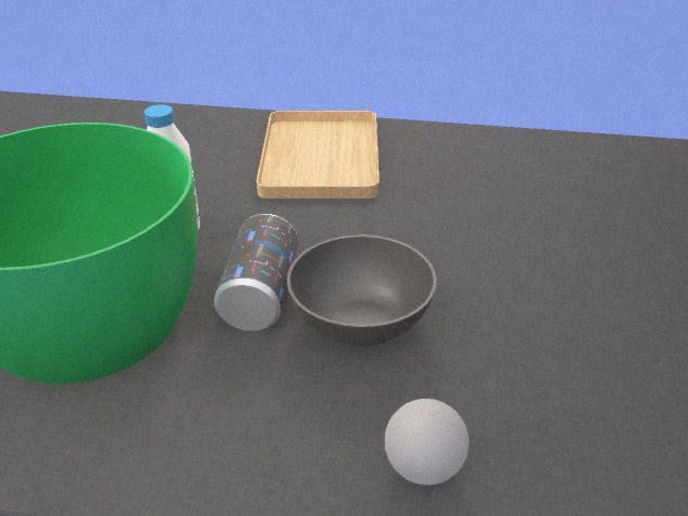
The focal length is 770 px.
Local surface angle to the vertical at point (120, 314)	9 degrees
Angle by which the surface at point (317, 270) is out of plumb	27 degrees
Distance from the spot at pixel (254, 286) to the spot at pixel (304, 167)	0.34 m
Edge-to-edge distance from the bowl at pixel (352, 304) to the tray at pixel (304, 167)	0.17 m
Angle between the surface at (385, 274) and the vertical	37 degrees
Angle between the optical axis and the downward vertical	54 degrees
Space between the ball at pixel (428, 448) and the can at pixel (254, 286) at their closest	0.18 m
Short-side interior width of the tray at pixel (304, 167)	0.15 m
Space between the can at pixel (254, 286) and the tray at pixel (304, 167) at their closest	0.13 m
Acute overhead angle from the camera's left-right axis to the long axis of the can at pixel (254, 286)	84 degrees
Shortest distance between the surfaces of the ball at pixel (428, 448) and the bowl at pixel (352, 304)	0.09 m
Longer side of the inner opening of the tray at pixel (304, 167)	0.21 m
